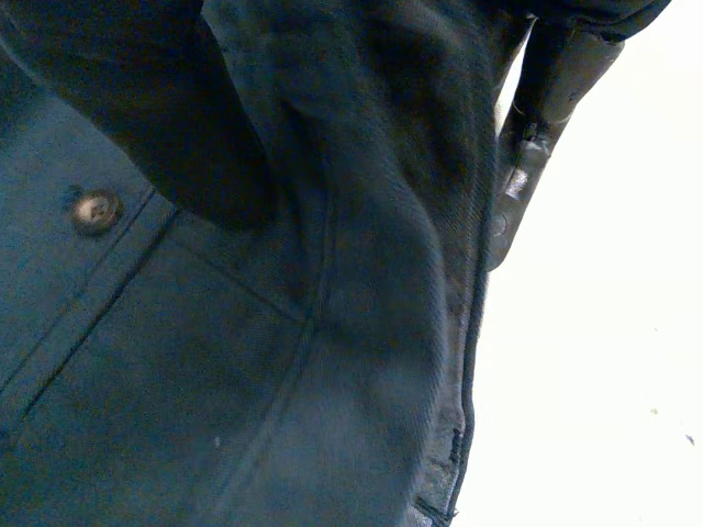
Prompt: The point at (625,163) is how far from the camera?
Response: It's roughly 22.9 inches from the lens.

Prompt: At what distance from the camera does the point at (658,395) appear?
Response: Roughly 19.4 inches from the viewpoint.

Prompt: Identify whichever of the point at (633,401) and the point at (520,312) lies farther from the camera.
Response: It would be the point at (520,312).

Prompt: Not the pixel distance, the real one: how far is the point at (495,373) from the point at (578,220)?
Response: Roughly 9.7 inches in a straight line.

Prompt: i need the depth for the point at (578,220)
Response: 23.7 inches, roughly.

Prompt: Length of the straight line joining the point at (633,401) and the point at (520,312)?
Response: Close to 6.8 inches.

